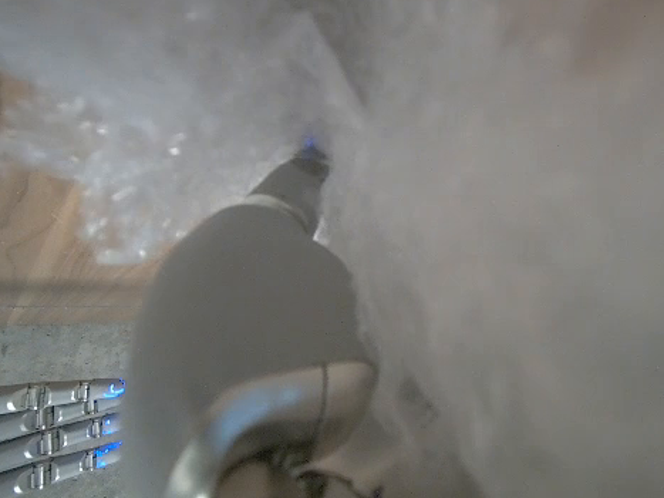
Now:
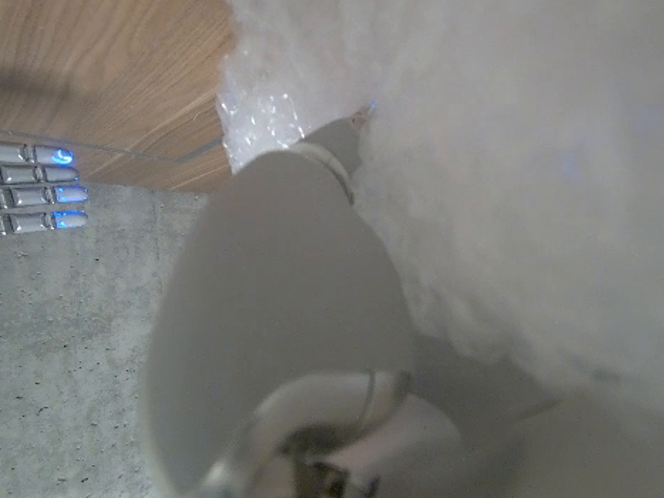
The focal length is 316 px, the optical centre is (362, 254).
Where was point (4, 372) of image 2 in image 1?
out of view
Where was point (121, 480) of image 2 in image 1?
out of view
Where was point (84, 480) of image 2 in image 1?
out of view
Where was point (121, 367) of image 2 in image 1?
out of view
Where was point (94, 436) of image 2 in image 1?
out of view
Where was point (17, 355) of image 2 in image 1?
out of view
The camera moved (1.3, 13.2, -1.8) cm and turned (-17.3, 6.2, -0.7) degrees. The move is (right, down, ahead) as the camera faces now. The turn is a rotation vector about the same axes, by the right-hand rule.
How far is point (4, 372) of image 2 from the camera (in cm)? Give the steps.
Same point in image 1: out of view, so can't triangulate
Estimated depth ≈ 54.7 cm
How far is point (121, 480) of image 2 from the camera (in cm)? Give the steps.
Same point in image 1: out of view, so can't triangulate
Estimated depth ≈ 66.7 cm
